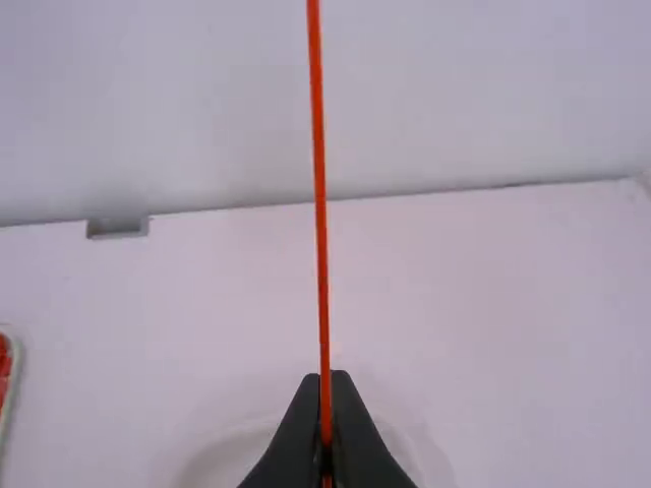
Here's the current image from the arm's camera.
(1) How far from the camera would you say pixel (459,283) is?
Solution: The camera is 18.7 inches from pixel (459,283).
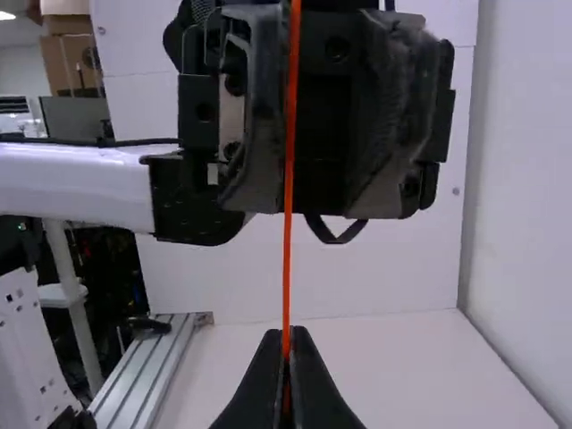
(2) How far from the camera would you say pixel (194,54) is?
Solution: The camera is 5.2 inches from pixel (194,54).
